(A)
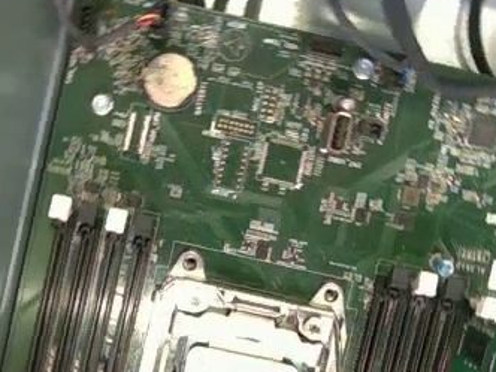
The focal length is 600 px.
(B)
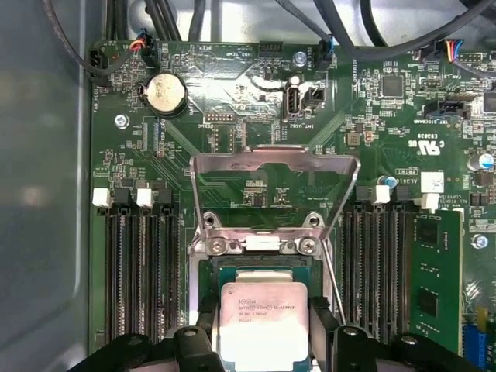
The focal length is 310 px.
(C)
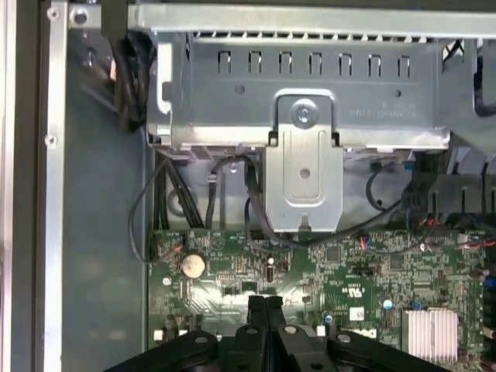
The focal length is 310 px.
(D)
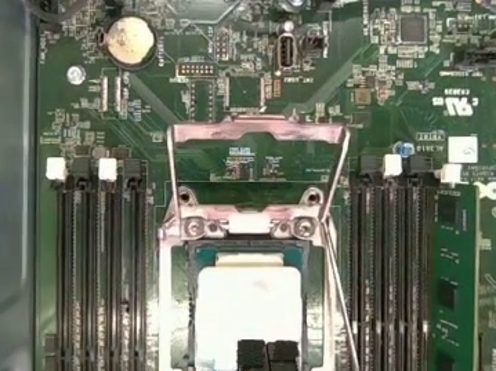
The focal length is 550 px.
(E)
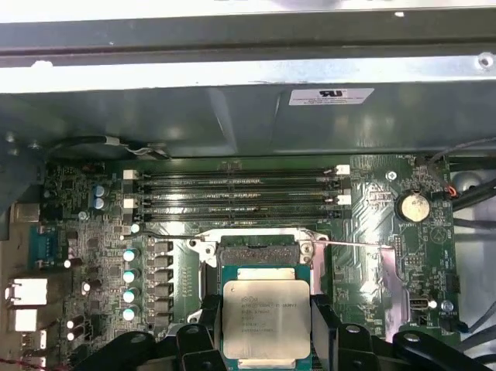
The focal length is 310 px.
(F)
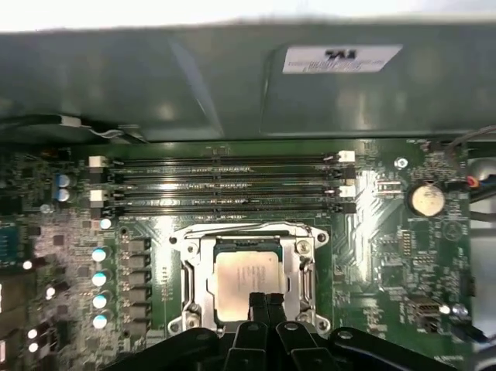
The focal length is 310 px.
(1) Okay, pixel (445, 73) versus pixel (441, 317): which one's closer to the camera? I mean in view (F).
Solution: Pixel (445, 73), it seems.
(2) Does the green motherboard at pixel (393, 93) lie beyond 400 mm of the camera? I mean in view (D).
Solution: No
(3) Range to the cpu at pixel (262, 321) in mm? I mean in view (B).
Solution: It's 150 mm away.
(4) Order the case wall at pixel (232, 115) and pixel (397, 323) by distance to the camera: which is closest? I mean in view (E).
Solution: The case wall at pixel (232, 115), by the look of it.
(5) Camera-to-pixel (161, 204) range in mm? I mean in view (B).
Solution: I'd say 153 mm.
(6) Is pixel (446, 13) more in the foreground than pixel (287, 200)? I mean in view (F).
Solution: Yes
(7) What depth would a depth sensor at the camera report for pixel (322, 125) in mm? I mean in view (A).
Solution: It's roughly 229 mm from the lens.
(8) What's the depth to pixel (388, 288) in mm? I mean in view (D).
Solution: It's about 240 mm away.
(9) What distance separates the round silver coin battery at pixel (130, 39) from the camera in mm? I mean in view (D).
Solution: That's 225 mm.
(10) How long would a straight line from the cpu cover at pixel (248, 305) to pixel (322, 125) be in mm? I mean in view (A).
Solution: Approximately 74 mm.
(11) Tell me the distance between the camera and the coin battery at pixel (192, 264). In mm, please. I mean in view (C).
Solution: It's roughly 263 mm from the lens.
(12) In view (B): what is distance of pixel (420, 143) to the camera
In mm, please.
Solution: 168 mm, roughly.
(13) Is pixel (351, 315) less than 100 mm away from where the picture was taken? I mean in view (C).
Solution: No
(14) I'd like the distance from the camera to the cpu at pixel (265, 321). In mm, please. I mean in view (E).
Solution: I'd estimate 150 mm.
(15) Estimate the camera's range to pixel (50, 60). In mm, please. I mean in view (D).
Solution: That's 230 mm.
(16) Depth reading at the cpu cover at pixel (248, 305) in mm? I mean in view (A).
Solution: Maybe 225 mm.
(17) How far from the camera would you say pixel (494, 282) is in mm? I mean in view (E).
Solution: It's about 231 mm away.
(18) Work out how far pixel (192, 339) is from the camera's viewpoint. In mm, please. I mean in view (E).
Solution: The depth is 107 mm.
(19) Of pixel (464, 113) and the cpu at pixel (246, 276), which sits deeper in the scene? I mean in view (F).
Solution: The cpu at pixel (246, 276) is further away.
